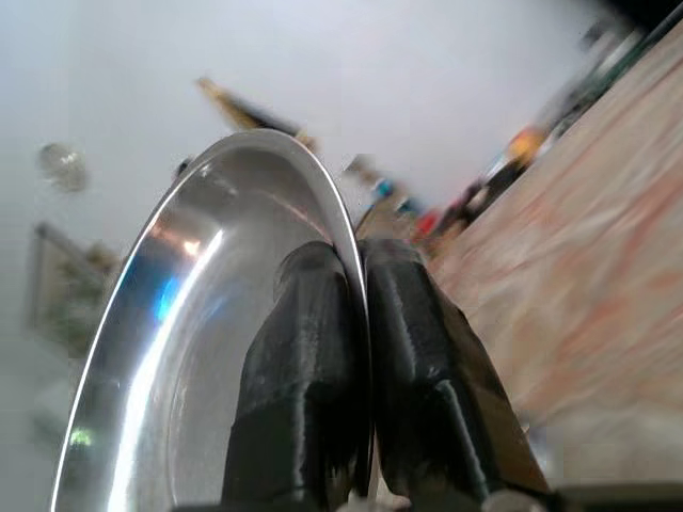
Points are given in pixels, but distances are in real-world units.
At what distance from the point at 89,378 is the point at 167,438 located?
5.2 centimetres

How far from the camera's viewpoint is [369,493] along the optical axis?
0.071 m

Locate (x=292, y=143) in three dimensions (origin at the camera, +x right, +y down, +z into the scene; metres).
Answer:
(-0.014, -0.031, 0.122)

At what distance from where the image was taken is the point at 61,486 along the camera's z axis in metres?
0.180

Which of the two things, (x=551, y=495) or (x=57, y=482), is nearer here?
(x=551, y=495)

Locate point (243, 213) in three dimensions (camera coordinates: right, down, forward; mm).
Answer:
(-40, -16, 176)

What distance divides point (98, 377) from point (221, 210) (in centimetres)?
10.3

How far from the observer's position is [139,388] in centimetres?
20.2

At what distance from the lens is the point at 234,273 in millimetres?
184

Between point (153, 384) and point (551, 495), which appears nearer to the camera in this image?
point (551, 495)

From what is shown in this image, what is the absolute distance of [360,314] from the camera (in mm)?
76

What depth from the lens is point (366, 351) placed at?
2.84 inches

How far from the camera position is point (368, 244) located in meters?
0.089

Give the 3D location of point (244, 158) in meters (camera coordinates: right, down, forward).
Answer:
(-0.035, -0.034, 0.155)

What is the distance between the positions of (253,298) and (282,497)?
0.363ft

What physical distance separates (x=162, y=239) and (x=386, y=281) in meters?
0.158

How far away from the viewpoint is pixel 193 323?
0.199 metres

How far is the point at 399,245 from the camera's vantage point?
0.284 feet

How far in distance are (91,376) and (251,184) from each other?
0.415 feet

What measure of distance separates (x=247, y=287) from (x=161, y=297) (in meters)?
0.059

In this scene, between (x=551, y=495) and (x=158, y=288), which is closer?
(x=551, y=495)
